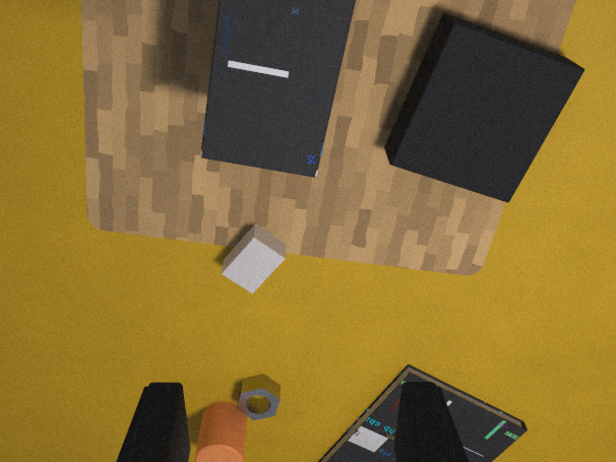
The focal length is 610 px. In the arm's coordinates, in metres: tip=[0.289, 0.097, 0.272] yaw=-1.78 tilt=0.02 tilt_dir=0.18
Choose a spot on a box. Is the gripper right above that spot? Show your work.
Box: pixel (274, 76)
Going straight down, the gripper lands at: (294, 105)
Error right in the picture: about -0.009 m
Error up in the picture: about 0.013 m
Picture right, in the arm's axes = (cos(yaw), sin(yaw)) = (cos(-1.78), sin(-1.78)) = (-0.208, -0.978)
Picture up, in the arm's axes = (-sin(yaw), cos(yaw)) = (0.978, -0.208)
Move = error right * picture right + error up * picture up = -0.009 * (-0.208, -0.978) + 0.013 * (0.978, -0.208) = (0.015, 0.006) m
Goal = tip + move = (0.289, 0.097) + (0.015, 0.006) = (0.304, 0.103) m
Distance to move = sqrt(0.015^2 + 0.006^2) = 0.016 m
Lined up (within 0.02 m)? 0.016 < 0.02, so yes
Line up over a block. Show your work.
Block: pixel (253, 259)
Going straight down, the gripper lands at: (294, 105)
Error right in the picture: about -0.028 m
Error up in the picture: about -0.135 m
Picture right, in the arm's axes = (cos(yaw), sin(yaw)) = (cos(-1.78), sin(-1.78)) = (-0.208, -0.978)
Picture up, in the arm's axes = (-sin(yaw), cos(yaw)) = (0.978, -0.208)
Move = error right * picture right + error up * picture up = -0.028 * (-0.208, -0.978) + (-0.135) * (0.978, -0.208) = (-0.126, 0.055) m
Goal = tip + move = (0.289, 0.097) + (-0.126, 0.055) = (0.163, 0.152) m
Distance to move = sqrt((-0.126)^2 + 0.055^2) = 0.137 m
Lined up already (within 0.02 m)? 0.137 >= 0.02, so no
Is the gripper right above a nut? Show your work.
Nut: pixel (256, 404)
Going straight down, the gripper lands at: (294, 105)
Error right in the picture: about -0.031 m
Error up in the picture: about -0.286 m
Picture right, in the arm's axes = (cos(yaw), sin(yaw)) = (cos(-1.78), sin(-1.78)) = (-0.208, -0.978)
Picture up, in the arm's axes = (-sin(yaw), cos(yaw)) = (0.978, -0.208)
Move = error right * picture right + error up * picture up = -0.031 * (-0.208, -0.978) + (-0.286) * (0.978, -0.208) = (-0.273, 0.090) m
Goal = tip + move = (0.289, 0.097) + (-0.273, 0.090) = (0.016, 0.187) m
Distance to move = sqrt((-0.273)^2 + 0.090^2) = 0.287 m
Lined up (within 0.02 m)? 0.287 >= 0.02, so no
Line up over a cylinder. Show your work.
Cylinder: pixel (222, 441)
Going straight down, the gripper lands at: (294, 105)
Error right in the picture: about -0.056 m
Error up in the picture: about -0.289 m
Picture right, in the arm's axes = (cos(yaw), sin(yaw)) = (cos(-1.78), sin(-1.78)) = (-0.208, -0.978)
Picture up, in the arm's axes = (-sin(yaw), cos(yaw)) = (0.978, -0.208)
Move = error right * picture right + error up * picture up = -0.056 * (-0.208, -0.978) + (-0.289) * (0.978, -0.208) = (-0.271, 0.115) m
Goal = tip + move = (0.289, 0.097) + (-0.271, 0.115) = (0.018, 0.212) m
Distance to move = sqrt((-0.271)^2 + 0.115^2) = 0.294 m
Lined up already (within 0.02 m)? 0.294 >= 0.02, so no
